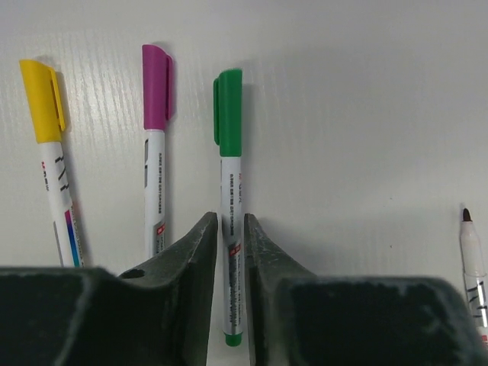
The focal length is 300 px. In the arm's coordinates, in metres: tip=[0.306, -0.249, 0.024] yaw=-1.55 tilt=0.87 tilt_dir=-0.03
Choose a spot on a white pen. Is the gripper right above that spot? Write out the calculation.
White pen: pixel (475, 274)
Going straight down, the gripper lands at: (244, 220)
Gap right in the picture ≈ 0.124 m
Gap up in the picture ≈ -0.030 m
Picture right, in the arm's axes = (cos(yaw), sin(yaw)) = (cos(-1.55), sin(-1.55)) = (0.021, -1.000)
Picture up, in the arm's axes = (-sin(yaw), cos(yaw)) = (1.000, 0.021)
Move = gap right × picture right + gap up × picture up = 0.124 × (0.021, -1.000) + (-0.030) × (1.000, 0.021) = (-0.027, -0.125) m
Target = tip + move = (0.306, -0.249) + (-0.027, -0.125) = (0.279, -0.374) m
Length of the move = √((-0.027)² + (-0.125)²) = 0.128 m
Lined up (within 0.02 m)? 0.128 ≥ 0.02, so no
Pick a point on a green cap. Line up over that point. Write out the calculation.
Green cap: pixel (227, 85)
Going straight down, the gripper lands at: (244, 220)
Gap right in the picture ≈ -0.009 m
Gap up in the picture ≈ 0.066 m
Picture right, in the arm's axes = (cos(yaw), sin(yaw)) = (cos(-1.55), sin(-1.55)) = (0.021, -1.000)
Picture up, in the arm's axes = (-sin(yaw), cos(yaw)) = (1.000, 0.021)
Move = gap right × picture right + gap up × picture up = -0.009 × (0.021, -1.000) + 0.066 × (1.000, 0.021) = (0.066, 0.010) m
Target = tip + move = (0.306, -0.249) + (0.066, 0.010) = (0.372, -0.239) m
Length of the move = √(0.066² + 0.010²) = 0.067 m
Lined up before moving (within 0.02 m)? 0.067 ≥ 0.02, so no
